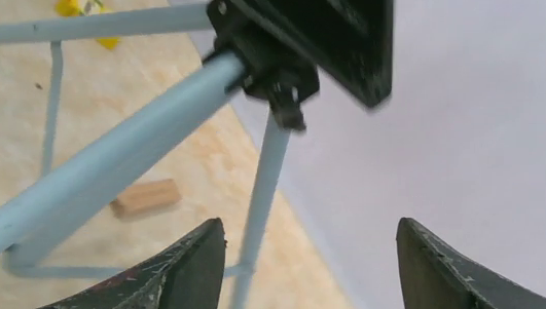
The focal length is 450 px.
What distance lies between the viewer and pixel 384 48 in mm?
172

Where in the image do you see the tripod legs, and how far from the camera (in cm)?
(262, 201), 26.5 cm

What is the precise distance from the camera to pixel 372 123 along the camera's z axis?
2.043 ft

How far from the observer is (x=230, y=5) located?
17.6 cm

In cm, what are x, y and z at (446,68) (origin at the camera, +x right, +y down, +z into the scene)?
(23.1, -11.5, 57.0)

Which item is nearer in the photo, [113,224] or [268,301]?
[113,224]

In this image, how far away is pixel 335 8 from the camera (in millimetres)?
163

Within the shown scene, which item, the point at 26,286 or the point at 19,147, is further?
the point at 19,147

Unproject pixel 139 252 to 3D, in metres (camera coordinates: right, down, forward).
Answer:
(-0.121, 0.090, 0.421)

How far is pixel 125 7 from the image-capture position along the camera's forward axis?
0.616 metres

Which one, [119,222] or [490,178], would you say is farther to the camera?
[490,178]

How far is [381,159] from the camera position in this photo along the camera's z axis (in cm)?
62.2

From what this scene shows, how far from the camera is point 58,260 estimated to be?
363mm

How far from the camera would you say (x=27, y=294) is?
33.2 cm

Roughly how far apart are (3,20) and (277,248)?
15.02 inches

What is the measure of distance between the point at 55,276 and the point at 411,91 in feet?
1.525

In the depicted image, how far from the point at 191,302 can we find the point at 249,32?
0.105 meters

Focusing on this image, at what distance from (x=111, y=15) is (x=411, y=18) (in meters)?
0.440
